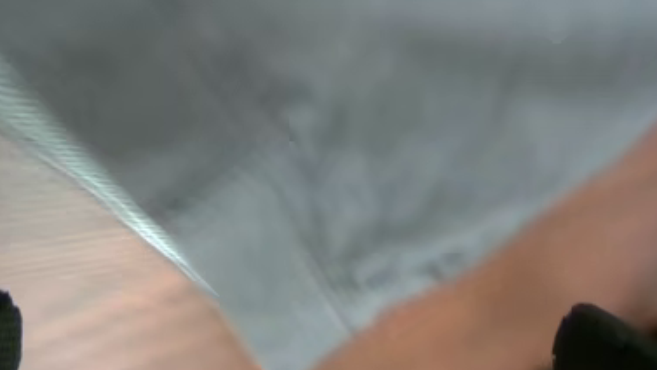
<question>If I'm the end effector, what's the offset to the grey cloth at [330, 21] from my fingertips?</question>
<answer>12 mm right, 23 mm up, 99 mm forward</answer>
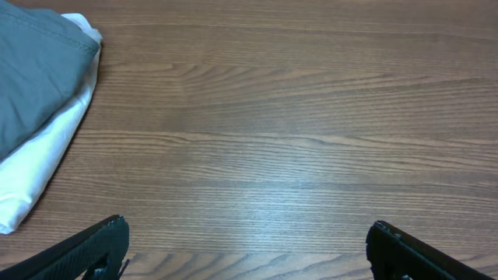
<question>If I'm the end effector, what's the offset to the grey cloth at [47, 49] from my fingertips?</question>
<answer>250 mm left, 38 mm up, 256 mm forward</answer>
